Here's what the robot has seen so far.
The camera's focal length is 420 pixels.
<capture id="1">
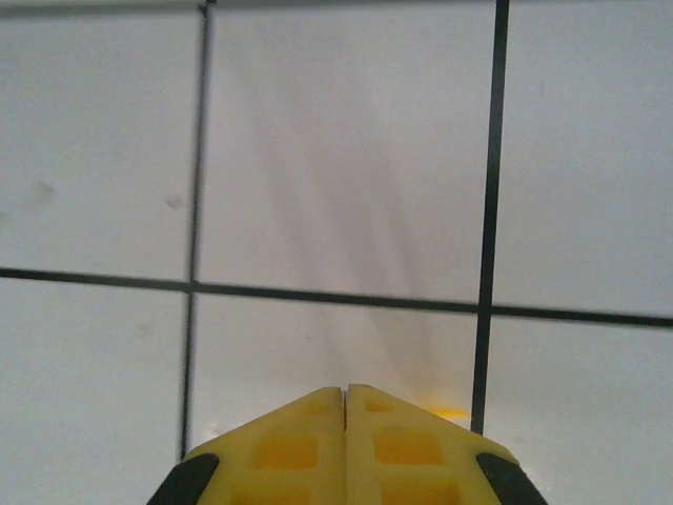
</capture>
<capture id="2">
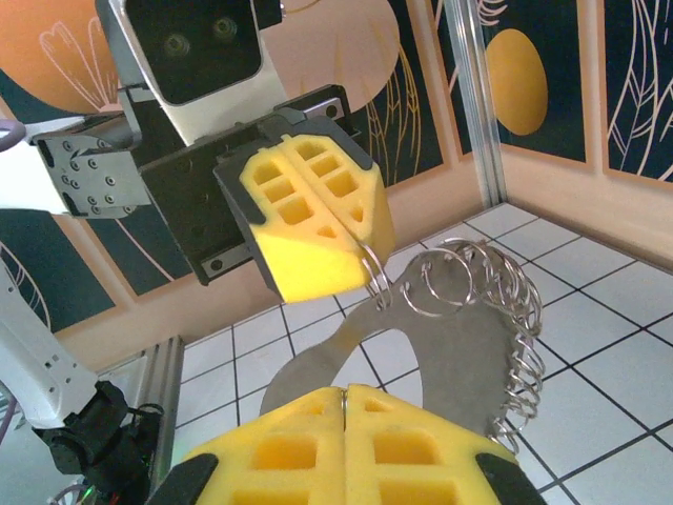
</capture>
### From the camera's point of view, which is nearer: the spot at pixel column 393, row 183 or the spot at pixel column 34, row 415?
The spot at pixel column 34, row 415.

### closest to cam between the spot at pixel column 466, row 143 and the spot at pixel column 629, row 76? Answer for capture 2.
The spot at pixel column 629, row 76.

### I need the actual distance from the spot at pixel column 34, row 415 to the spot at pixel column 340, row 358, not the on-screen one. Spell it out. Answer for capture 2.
Forty-seven centimetres.

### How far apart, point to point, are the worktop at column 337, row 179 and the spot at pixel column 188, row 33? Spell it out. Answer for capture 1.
Eight centimetres.

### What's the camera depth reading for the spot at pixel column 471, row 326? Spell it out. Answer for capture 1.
Thirteen centimetres.

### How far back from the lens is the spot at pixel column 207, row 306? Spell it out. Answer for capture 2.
Eighty-three centimetres.

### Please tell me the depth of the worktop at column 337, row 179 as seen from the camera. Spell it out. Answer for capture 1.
Fourteen centimetres.

